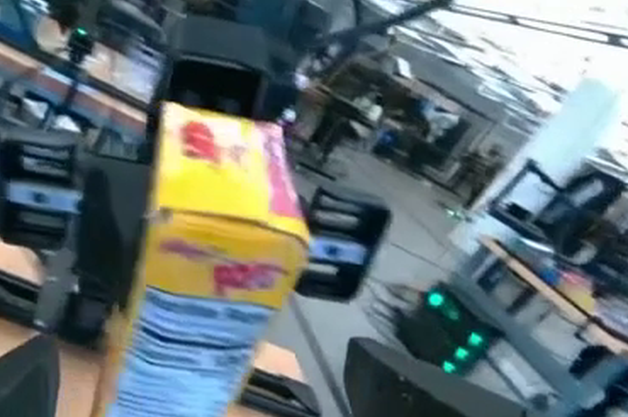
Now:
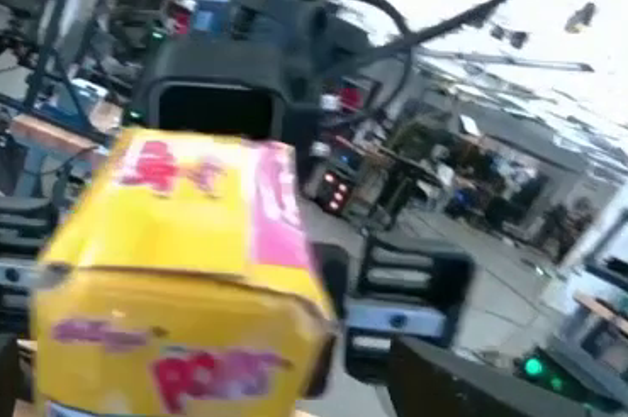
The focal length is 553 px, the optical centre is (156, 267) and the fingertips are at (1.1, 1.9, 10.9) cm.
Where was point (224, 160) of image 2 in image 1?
[248, 142]
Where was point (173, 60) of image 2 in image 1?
[186, 36]
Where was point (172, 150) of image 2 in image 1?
[213, 131]
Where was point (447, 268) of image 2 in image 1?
[372, 215]
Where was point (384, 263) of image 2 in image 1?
[326, 207]
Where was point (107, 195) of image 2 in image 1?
[177, 163]
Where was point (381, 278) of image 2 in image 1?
[323, 219]
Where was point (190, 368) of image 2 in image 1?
[233, 271]
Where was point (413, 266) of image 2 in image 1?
[347, 212]
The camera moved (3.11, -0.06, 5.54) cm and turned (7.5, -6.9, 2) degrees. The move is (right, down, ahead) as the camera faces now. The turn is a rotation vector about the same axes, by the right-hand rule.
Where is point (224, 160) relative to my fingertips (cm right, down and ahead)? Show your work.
Match in image 1: (248, 142)
Lens distortion: small
Corrected for the turn = (248, 142) rotated by (-7.5, 6.9, -2) degrees = (312, 210)
Shift in x = 312 − 224 = 88 px
Pixels from centre = 312 − 156 = 156 px
Depth = (focal length × move right − pixels from centre × move ahead) / shift = (553 × 3.11 − 156 × 5.54) / 88 = (1719.83 − 864.24) / 88 = 855.59 / 88 = 9.7 cm
Right of the camera = (x − centre x) × depth / focal length = (224 − 156) × 9.7 / 553 = 1.2 cm
Down from the camera = (y − centre y) × depth / focal length = (160 − 267) × 9.7 / 553 = -1.9 cm
From the fingertips = (right, down, depth) − fingertips = (1.2, -1.9, 9.7) − (1.1, 1.9, 10.9) = (0.1, -3.8, -1.2) cm
Would the fingertips close on that exact spot? no
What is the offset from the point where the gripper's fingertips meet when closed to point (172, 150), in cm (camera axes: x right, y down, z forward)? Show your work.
Match in image 1: (213, 131)
Lens distortion: small
Corrected for the turn = (213, 131) rotated by (-7.5, 6.9, -2) degrees = (276, 201)
Shift in x = 276 − 172 = 104 px
Pixels from centre = 276 − 156 = 120 px
Depth = (focal length × move right − pixels from centre × move ahead) / shift = (553 × 3.11 − 120 × 5.54) / 104 = (1719.83 − 664.8) / 104 = 1055.03 / 104 = 10.1 cm
Right of the camera = (x − centre x) × depth / focal length = (172 − 156) × 10.1 / 553 = 0.3 cm
Down from the camera = (y − centre y) × depth / focal length = (150 − 267) × 10.1 / 553 = -2.1 cm
From the fingertips = (right, down, depth) − fingertips = (0.3, -2.1, 10.1) − (1.1, 1.9, 10.9) = (-0.8, -4.0, -0.8) cm
Would the fingertips close on that exact spot? no
